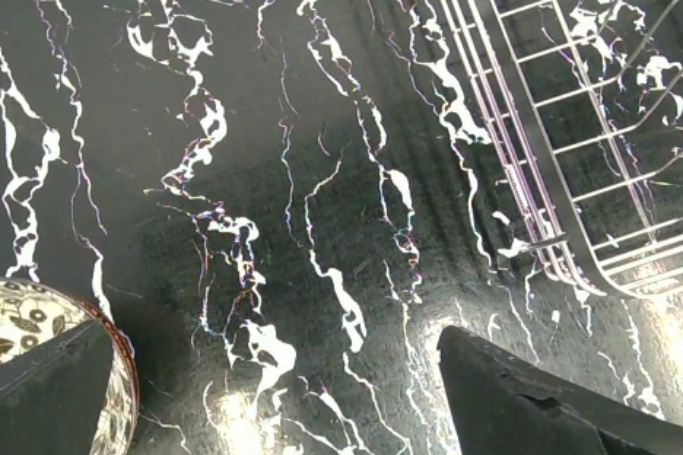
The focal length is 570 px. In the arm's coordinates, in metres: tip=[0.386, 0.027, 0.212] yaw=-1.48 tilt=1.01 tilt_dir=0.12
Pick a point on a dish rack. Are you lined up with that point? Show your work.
Dish rack: at (594, 22)
Where the gripper would land, going straight down: (291, 341)
Gap right in the image ≈ 0.194 m
Gap up in the image ≈ 0.206 m
Image right, in the arm's axes = (cos(yaw), sin(yaw)) = (cos(-1.48), sin(-1.48)) = (0.091, -0.996)
Image up, in the arm's axes = (-sin(yaw), cos(yaw)) = (0.996, 0.091)
Move = gap right × image right + gap up × image up = 0.194 × (0.091, -0.996) + 0.206 × (0.996, 0.091) = (0.223, -0.174) m
Goal = tip + move = (0.386, 0.027) + (0.223, -0.174) = (0.609, -0.147) m
Distance to move = √(0.223² + (-0.174)²) = 0.283 m
Lined up (within 0.02 m)? 0.283 ≥ 0.02, so no
